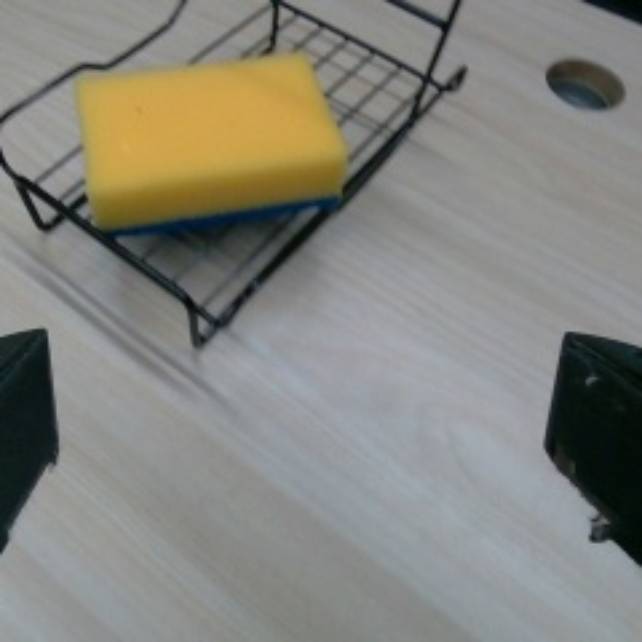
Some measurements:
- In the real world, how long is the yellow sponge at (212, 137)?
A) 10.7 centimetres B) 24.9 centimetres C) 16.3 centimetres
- A)
